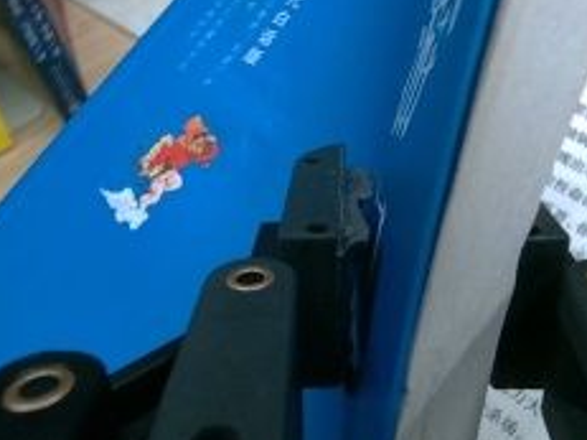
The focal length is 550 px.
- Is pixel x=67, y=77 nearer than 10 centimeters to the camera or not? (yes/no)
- No
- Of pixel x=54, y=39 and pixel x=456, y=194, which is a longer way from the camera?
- Pixel x=54, y=39
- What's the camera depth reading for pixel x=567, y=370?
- 6.8 centimeters
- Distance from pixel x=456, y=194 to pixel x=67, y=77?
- 26.1 centimeters
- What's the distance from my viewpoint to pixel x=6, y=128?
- 30.4 centimeters
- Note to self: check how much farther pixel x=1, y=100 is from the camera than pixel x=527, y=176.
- 25.7 centimeters
